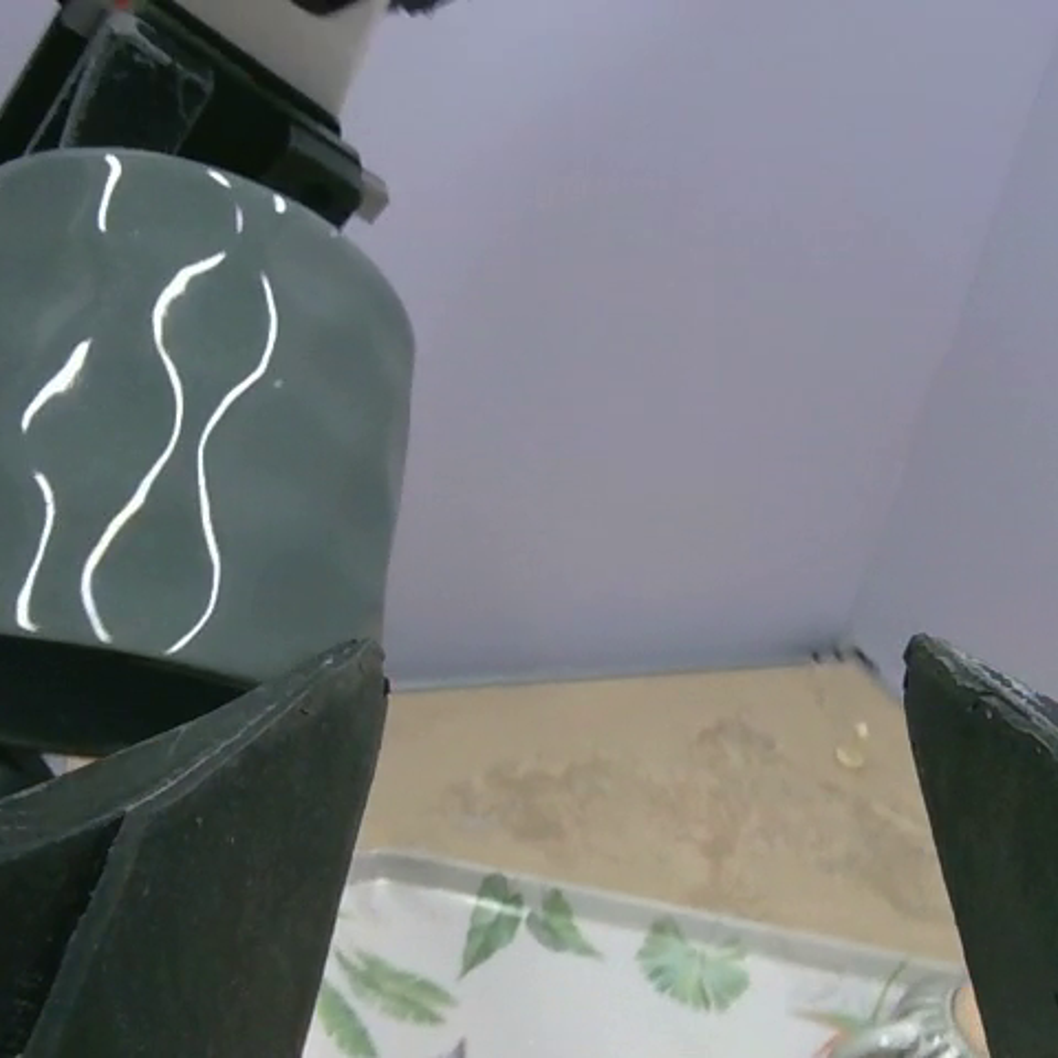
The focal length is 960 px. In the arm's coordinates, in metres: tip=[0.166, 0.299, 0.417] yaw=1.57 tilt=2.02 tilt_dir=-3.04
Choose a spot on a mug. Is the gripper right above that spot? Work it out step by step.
Mug: at (111, 441)
Going straight down, the gripper lands: below the image
Error right in the image ≈ -0.083 m
Error up in the image ≈ 0.006 m
Image right, in the arm's axes = (cos(yaw), sin(yaw)) = (cos(1.57), sin(1.57)) = (0.001, 1.000)
Image up, in the arm's axes = (-sin(yaw), cos(yaw)) = (-1.000, 0.001)
Move = error right × image right + error up × image up = -0.083 × (0.001, 1.000) + 0.006 × (-1.000, 0.001) = (-0.006, -0.083) m
Target = tip + move = (0.166, 0.299) + (-0.006, -0.083) = (0.160, 0.216) m
Length of the move = √((-0.006)² + (-0.083)²) = 0.083 m
Lined up (within 0.02 m)? 0.083 ≥ 0.02, so no
